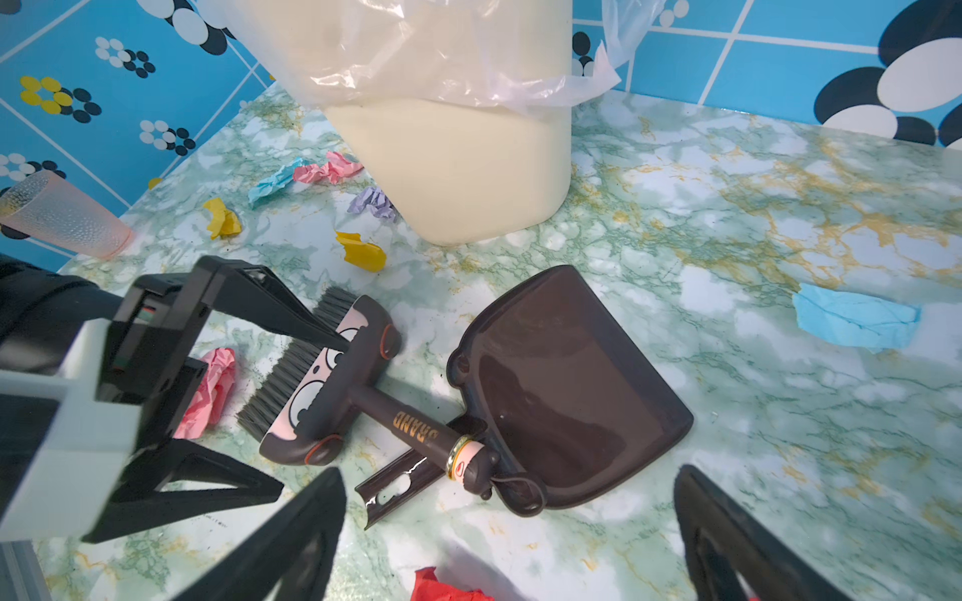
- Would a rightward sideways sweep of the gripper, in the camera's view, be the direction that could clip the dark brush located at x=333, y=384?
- no
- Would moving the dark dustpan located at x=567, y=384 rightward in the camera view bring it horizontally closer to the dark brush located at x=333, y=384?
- no
